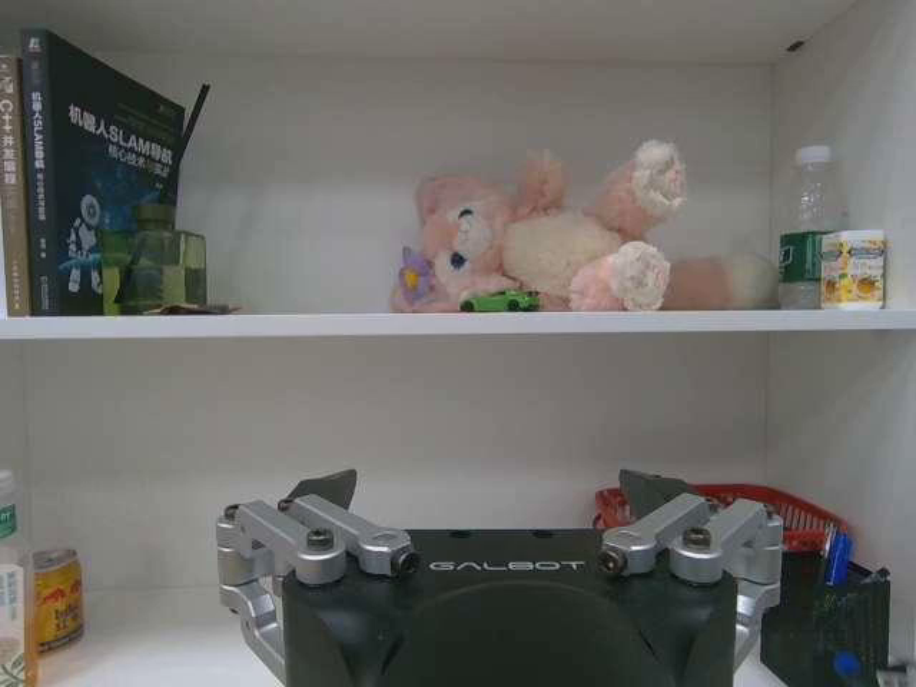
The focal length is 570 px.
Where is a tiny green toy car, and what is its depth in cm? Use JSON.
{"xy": [501, 301], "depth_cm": 55.5}
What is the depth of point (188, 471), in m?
0.71
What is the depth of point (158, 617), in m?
0.65
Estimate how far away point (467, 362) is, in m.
0.73
